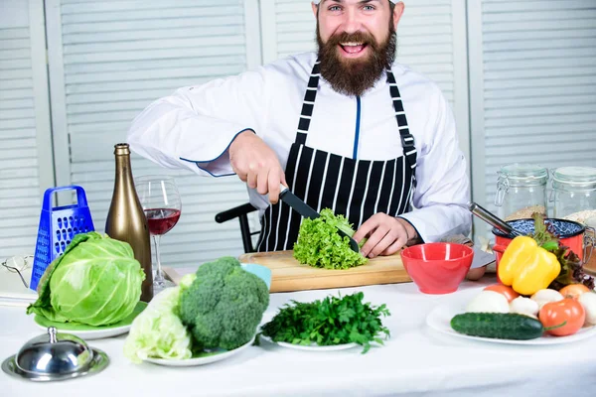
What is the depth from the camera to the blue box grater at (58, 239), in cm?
187.2
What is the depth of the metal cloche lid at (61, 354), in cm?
145.2
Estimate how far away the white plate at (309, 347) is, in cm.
152.2
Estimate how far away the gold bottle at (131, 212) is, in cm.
183.6
